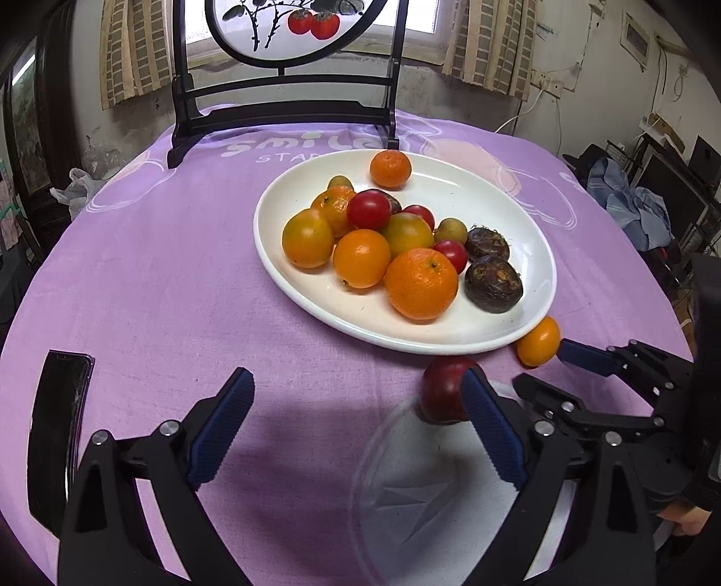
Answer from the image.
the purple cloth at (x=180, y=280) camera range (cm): 18.9
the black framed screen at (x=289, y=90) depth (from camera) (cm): 78.8
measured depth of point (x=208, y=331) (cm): 16.6
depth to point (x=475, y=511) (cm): 10.9
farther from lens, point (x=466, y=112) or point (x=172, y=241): point (x=466, y=112)
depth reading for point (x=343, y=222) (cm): 19.6
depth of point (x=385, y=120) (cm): 36.0
